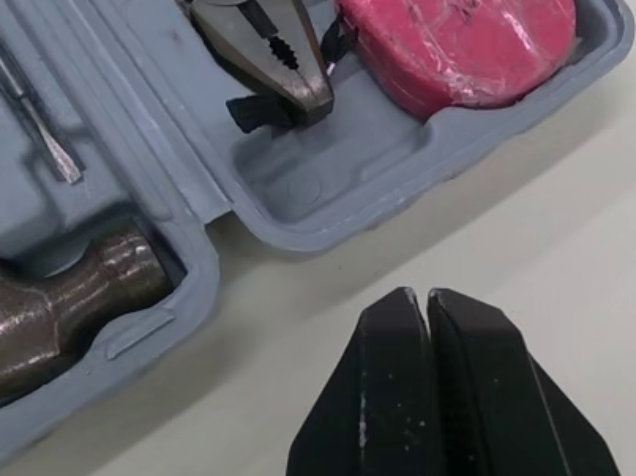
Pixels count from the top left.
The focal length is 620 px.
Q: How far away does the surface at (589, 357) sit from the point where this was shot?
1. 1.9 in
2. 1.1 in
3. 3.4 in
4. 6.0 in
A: 4.
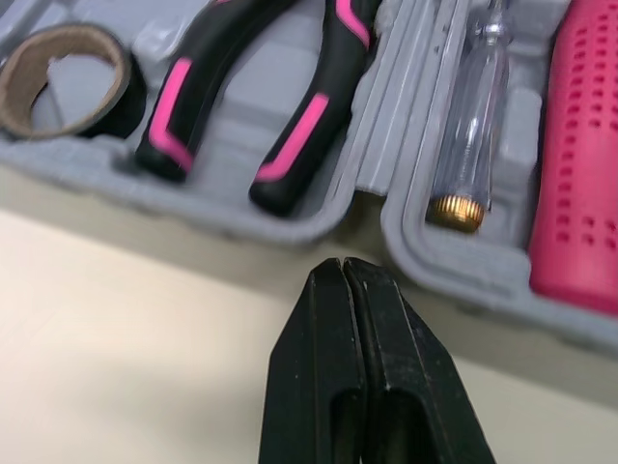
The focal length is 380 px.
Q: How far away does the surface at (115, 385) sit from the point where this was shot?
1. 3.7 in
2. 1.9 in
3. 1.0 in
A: 1.
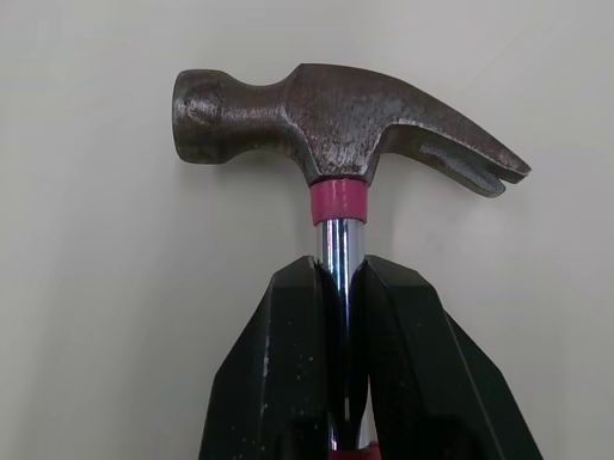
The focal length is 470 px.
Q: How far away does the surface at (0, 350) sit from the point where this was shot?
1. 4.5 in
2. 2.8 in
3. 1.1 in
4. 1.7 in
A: 1.
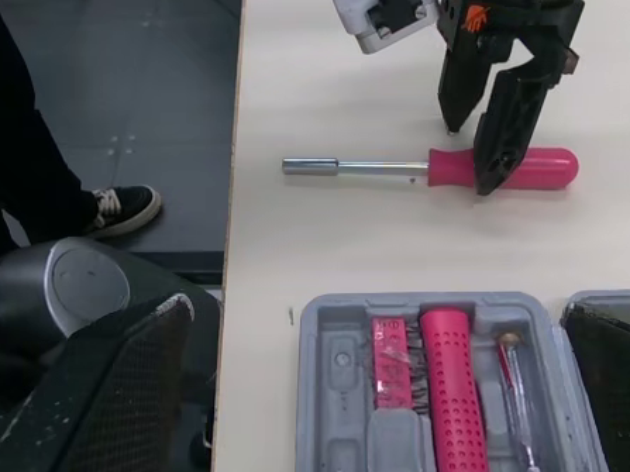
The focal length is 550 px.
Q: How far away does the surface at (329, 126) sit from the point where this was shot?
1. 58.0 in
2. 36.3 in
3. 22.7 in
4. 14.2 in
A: 4.
